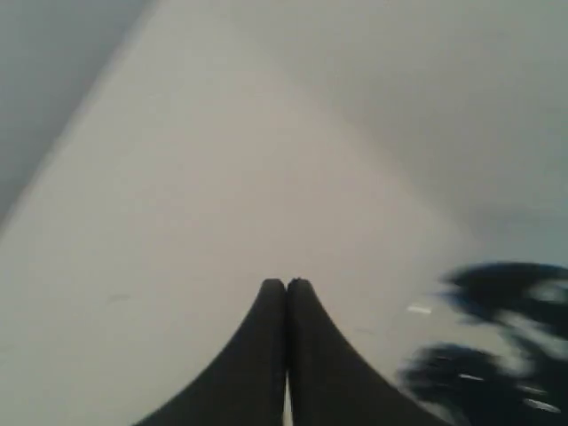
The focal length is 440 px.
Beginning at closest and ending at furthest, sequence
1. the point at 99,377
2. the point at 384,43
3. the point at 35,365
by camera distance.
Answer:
the point at 384,43 < the point at 99,377 < the point at 35,365

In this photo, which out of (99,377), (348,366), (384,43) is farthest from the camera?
(99,377)

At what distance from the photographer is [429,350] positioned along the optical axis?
0.636ft

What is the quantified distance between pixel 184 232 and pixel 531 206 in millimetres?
191

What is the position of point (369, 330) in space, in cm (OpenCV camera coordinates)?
(4.3, 6.7, 21.5)

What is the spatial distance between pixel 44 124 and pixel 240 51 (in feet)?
0.655

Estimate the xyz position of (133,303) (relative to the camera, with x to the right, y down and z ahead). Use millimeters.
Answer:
(-97, 71, 286)

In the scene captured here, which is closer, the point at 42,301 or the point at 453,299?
the point at 453,299

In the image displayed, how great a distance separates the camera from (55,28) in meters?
0.330

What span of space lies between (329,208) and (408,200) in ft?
0.139

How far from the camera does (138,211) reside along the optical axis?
0.299 metres

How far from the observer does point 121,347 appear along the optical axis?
285 millimetres

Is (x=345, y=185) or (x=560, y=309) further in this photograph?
(x=345, y=185)

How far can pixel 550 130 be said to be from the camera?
0.187 m

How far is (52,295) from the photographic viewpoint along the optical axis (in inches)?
12.92

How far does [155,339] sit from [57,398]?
0.094 m

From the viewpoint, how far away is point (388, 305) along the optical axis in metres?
0.209

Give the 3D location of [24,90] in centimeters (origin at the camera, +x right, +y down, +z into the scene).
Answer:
(-20.1, -8.0, 34.4)

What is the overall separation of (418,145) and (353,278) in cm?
7.4

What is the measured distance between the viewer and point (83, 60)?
358 mm

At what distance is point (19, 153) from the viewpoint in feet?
1.227

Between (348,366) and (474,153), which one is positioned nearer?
(348,366)

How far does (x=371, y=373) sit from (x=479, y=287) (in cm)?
13.0
